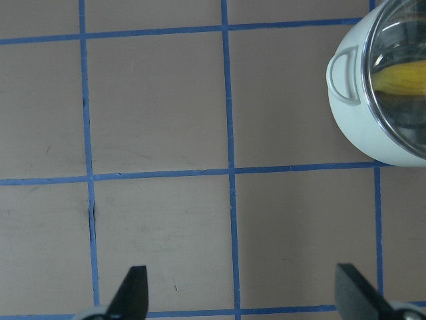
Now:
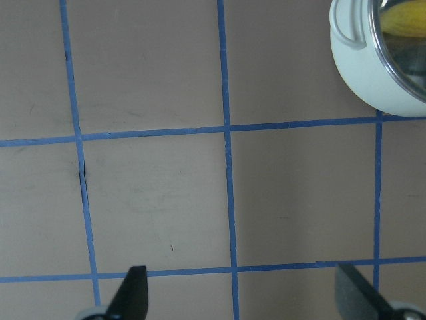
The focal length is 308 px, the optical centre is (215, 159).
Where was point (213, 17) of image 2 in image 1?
[220, 70]
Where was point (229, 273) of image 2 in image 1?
[233, 316]
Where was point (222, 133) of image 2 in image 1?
[227, 175]
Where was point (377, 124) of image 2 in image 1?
[375, 168]
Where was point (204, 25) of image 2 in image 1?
[211, 76]
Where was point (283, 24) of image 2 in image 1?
[284, 76]
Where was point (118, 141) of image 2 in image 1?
[128, 181]
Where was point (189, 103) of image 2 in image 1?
[196, 146]
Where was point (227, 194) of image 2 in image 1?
[231, 235]
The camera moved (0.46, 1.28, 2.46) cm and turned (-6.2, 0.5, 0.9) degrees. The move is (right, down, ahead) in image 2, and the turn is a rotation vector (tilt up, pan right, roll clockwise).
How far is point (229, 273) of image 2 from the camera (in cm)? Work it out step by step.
In image 1: (233, 316)
Lens distortion: small
Corrected for the turn = (233, 316) rotated by (6.2, -0.5, -0.9) degrees = (232, 276)
Shift in x = 232 - 229 = 3 px, too small to triangulate
Estimated depth ≈ 52.4 cm
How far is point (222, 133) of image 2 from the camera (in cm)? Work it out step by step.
In image 1: (227, 175)
Lens distortion: small
Corrected for the turn = (227, 175) rotated by (6.2, -0.5, -0.9) degrees = (224, 141)
Shift in y = 141 - 133 = 8 px, too small to triangulate
Estimated depth ≈ 49.2 cm
